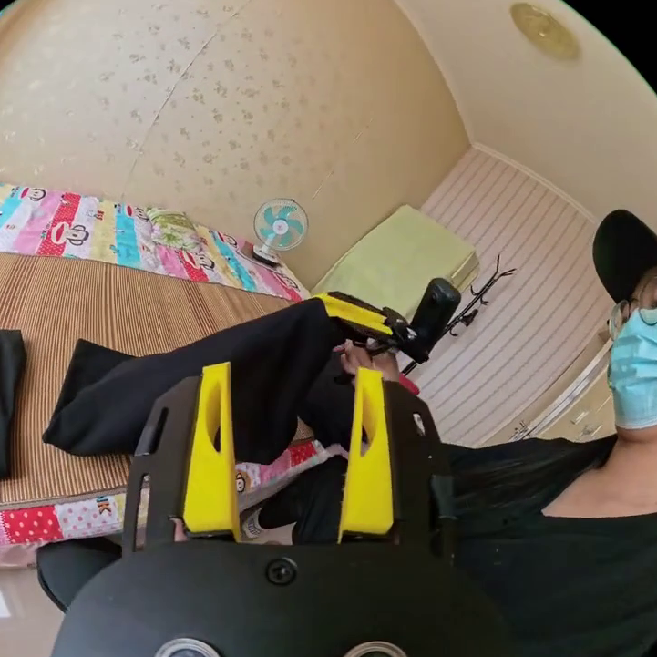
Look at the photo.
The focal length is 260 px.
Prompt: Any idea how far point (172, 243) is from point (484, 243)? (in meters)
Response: around 2.781 m

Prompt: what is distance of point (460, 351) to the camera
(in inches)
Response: around 97.1 in

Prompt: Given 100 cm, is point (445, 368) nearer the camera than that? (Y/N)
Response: N

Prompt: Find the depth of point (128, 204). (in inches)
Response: around 46.6 in

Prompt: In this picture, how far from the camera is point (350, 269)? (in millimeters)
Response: around 2501 mm

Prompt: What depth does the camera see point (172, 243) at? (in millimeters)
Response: around 1171 mm

